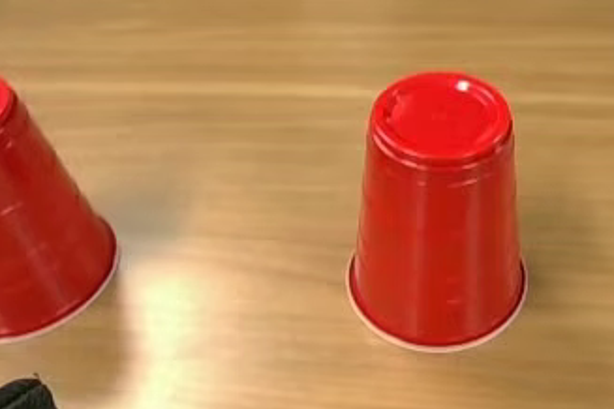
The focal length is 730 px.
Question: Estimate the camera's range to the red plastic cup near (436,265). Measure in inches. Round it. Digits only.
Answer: 13

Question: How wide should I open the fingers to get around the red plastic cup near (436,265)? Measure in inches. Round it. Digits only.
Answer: 3

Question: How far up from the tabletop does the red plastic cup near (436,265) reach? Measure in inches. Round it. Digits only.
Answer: 4

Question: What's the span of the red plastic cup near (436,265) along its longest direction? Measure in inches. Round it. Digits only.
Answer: 5

